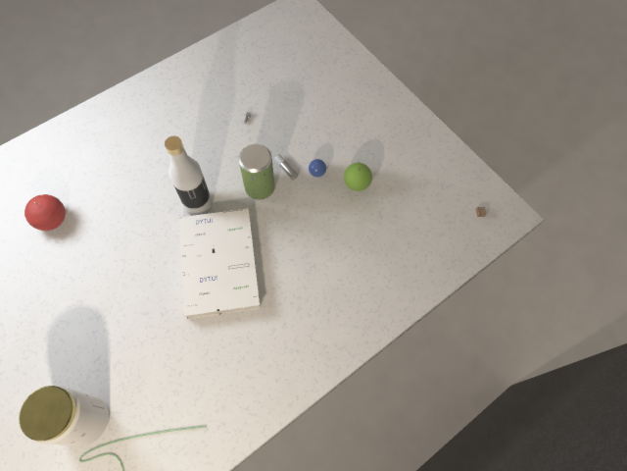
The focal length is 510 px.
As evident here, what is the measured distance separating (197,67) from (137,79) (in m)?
0.15

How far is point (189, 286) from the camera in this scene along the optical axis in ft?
3.24

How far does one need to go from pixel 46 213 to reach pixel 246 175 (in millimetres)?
404

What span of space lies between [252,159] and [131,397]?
49.9 centimetres

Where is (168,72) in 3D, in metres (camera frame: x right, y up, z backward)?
(-0.355, 0.398, -1.233)

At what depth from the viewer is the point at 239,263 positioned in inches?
39.65

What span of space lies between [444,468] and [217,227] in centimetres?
89.2

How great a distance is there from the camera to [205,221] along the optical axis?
1043mm

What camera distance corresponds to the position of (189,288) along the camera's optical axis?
0.98 metres

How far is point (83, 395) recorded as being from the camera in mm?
830

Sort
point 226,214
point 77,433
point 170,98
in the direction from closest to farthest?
point 77,433, point 226,214, point 170,98

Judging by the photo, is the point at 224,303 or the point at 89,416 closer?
the point at 89,416

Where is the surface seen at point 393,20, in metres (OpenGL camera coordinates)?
(0.381, 1.027, -2.414)

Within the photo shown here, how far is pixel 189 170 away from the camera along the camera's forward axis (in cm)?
93.3

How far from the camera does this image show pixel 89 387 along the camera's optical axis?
93.1cm

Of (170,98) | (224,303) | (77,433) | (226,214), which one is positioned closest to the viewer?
(77,433)

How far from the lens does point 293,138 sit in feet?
3.81

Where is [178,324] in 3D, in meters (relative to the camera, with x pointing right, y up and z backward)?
(-0.262, -0.172, -0.981)

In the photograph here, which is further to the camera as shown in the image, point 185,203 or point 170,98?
point 170,98

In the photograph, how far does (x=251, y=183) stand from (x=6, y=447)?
64.7 centimetres

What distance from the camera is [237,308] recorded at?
979 millimetres

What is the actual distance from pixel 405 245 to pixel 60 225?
71.7 centimetres

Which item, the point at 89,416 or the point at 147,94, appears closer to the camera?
the point at 89,416
